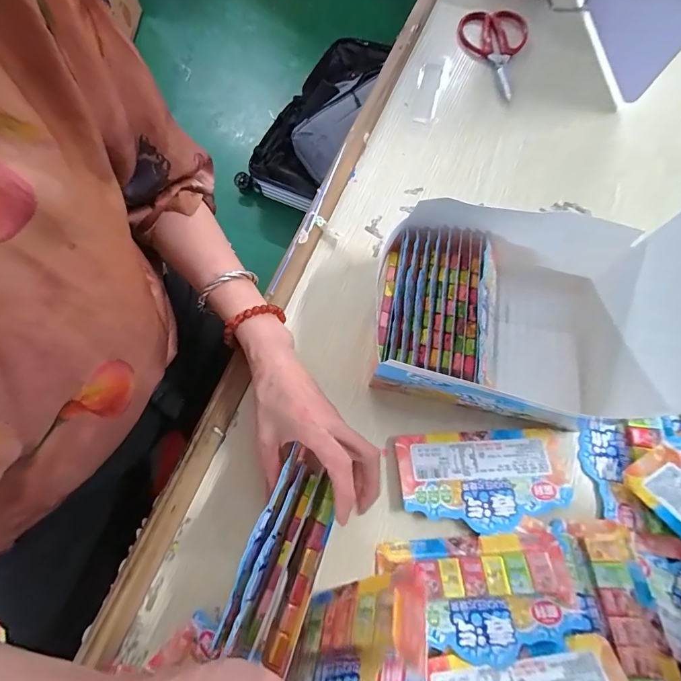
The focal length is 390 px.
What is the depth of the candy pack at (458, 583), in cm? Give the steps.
Opposite edges: (375, 572), (564, 554)
Real span ≈ 14.7 cm
Span in pixels = √((564 − 375)² + (572 − 554)²) = 190 px
Depth = focal length × real span / span in pixels = 390 × 14.7 / 190 = 30.2 cm
